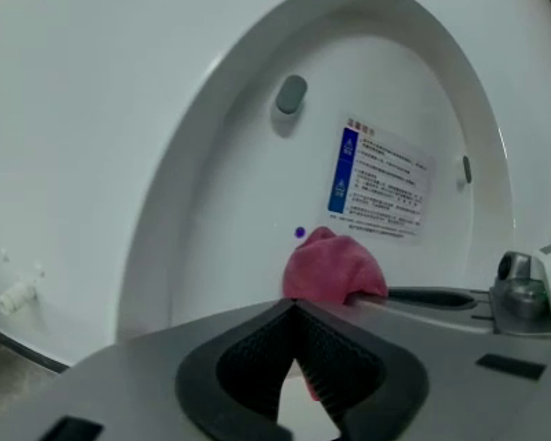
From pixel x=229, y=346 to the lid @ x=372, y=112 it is two hundred sixteen millimetres.
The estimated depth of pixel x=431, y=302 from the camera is one hundred thirty-five millimetres.
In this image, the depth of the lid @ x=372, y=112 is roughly one hundred seventy-four millimetres.
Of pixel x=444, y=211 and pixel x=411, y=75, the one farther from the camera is pixel x=444, y=211.
